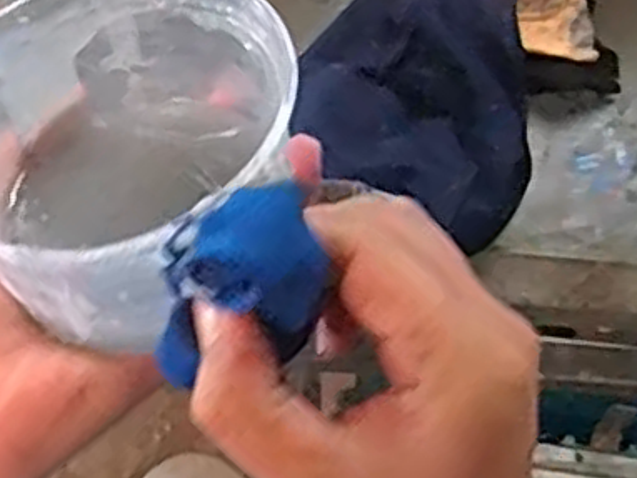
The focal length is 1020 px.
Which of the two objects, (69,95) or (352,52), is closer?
(69,95)

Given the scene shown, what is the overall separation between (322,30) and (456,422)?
0.486 meters

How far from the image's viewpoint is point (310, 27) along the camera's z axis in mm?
697

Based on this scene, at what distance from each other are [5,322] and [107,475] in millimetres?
1082

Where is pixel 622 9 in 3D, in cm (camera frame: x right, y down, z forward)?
(21.1, -15.9, 69.3)

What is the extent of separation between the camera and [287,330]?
25.4 cm

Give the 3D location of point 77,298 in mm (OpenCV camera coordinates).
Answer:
(-68, 17, 289)

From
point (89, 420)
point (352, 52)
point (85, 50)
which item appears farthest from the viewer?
point (352, 52)

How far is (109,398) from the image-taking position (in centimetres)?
31.5

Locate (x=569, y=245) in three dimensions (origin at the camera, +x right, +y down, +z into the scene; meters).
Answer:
(0.154, 0.004, 0.620)

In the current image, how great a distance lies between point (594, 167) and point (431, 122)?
10.9 centimetres

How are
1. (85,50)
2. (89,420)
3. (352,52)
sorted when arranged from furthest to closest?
(352,52)
(85,50)
(89,420)

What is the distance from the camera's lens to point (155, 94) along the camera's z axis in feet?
1.190

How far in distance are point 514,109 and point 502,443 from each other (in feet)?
1.352

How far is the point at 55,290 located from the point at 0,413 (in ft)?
0.147

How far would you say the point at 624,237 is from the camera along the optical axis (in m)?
0.629

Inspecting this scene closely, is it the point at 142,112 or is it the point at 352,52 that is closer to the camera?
the point at 142,112

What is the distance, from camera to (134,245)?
0.885 feet

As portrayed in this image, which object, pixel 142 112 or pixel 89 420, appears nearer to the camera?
pixel 89 420

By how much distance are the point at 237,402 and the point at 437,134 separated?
0.415m

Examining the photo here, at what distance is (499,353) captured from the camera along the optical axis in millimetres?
245

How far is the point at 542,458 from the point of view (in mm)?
886

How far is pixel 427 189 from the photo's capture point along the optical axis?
616 mm
